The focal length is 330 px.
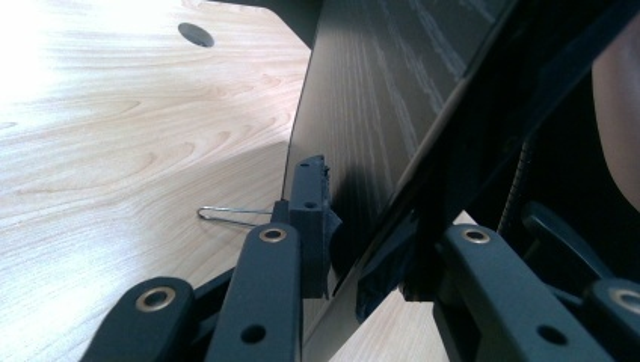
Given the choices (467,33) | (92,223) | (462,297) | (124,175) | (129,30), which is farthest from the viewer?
(129,30)

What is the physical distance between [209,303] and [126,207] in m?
0.219

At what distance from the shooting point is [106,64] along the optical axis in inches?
12.77

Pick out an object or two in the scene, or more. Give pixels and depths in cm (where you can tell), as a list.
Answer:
- thin wire clip (227,216)
- board (378,106): 8.2 cm

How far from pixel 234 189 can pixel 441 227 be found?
27.6 centimetres

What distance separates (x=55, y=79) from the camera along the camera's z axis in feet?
0.925

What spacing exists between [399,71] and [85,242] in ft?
0.786

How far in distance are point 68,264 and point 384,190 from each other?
0.748ft

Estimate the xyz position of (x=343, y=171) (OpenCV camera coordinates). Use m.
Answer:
(0.008, -0.003, 0.106)

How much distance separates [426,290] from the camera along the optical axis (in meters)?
0.084

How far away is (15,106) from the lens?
0.249 meters

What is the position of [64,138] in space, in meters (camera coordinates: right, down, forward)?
(-0.201, -0.034, 0.255)

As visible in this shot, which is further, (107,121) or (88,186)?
(107,121)

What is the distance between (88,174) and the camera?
249 mm

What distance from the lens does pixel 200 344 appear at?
6.0 centimetres

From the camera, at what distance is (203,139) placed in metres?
0.337

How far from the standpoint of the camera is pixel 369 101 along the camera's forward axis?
3.53 inches

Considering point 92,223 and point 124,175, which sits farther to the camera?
point 124,175
